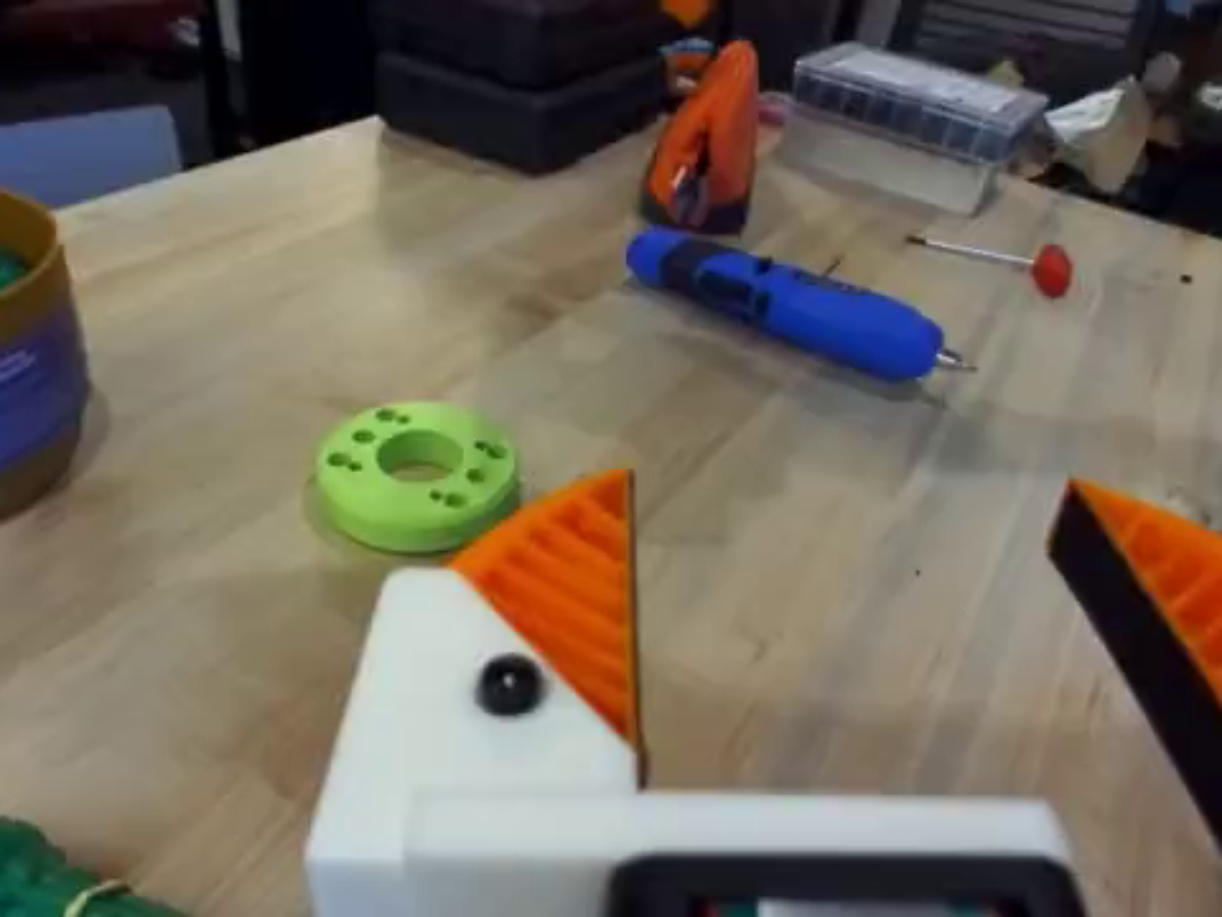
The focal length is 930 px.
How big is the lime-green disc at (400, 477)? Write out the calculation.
Real size ≈ 8.5 cm
Endpoints: (316, 477), (518, 477)
Apparent size = 518 - 316 = 202 px
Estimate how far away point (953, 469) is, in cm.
49.7
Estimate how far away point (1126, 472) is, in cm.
51.6
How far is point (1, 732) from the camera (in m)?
0.30
